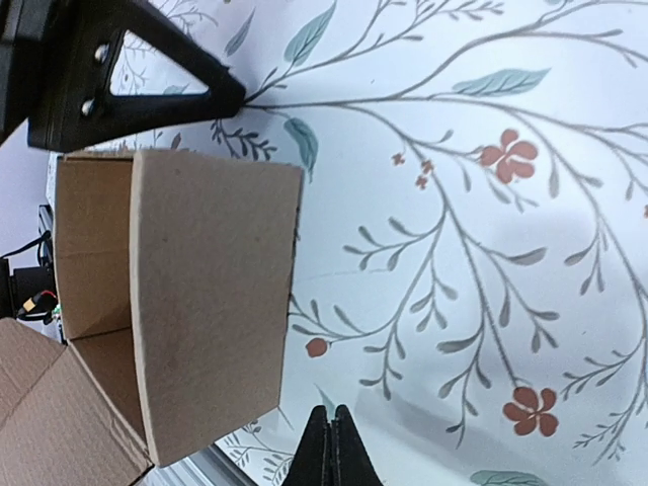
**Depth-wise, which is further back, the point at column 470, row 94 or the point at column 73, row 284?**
The point at column 73, row 284.

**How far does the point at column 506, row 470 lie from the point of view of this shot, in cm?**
8.3 cm.

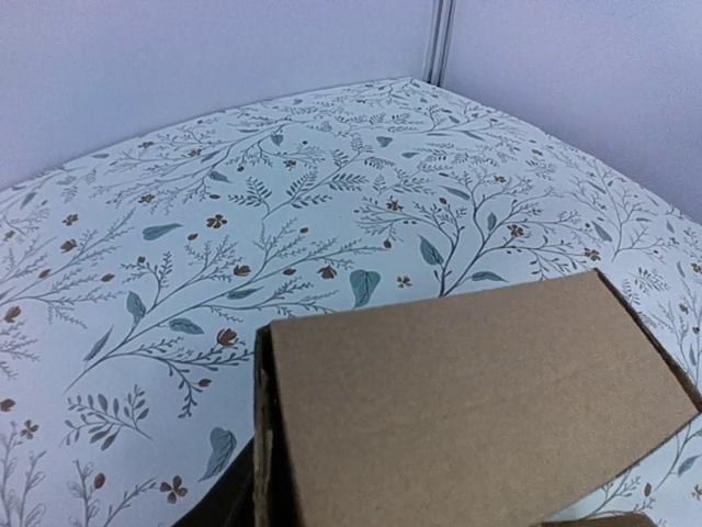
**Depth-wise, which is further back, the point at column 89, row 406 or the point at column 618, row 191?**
The point at column 618, row 191.

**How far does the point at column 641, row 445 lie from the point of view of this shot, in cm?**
6.1 cm.

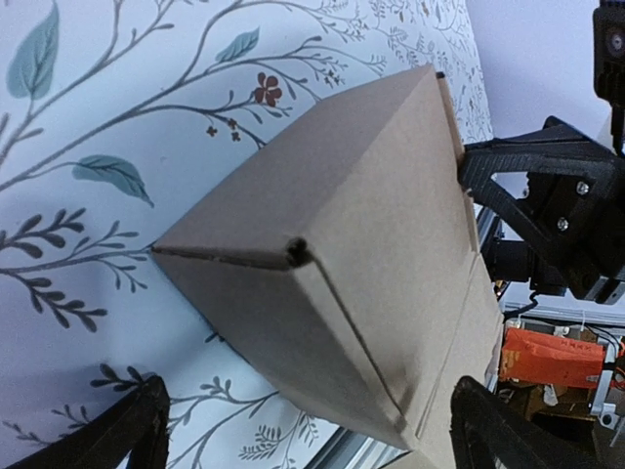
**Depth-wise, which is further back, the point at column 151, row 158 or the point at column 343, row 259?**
The point at column 151, row 158.

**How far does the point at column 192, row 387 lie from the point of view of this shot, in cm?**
10.5 cm.

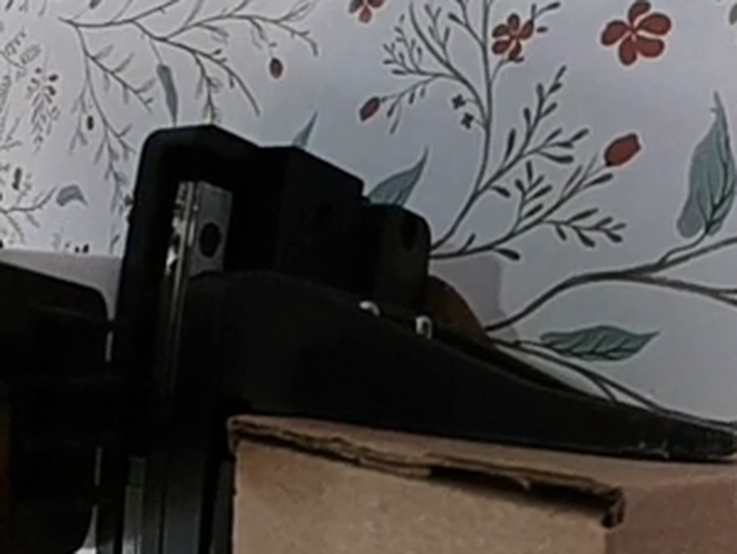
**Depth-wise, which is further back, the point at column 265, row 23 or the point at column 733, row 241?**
The point at column 265, row 23.

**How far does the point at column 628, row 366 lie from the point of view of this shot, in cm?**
17.9 cm.

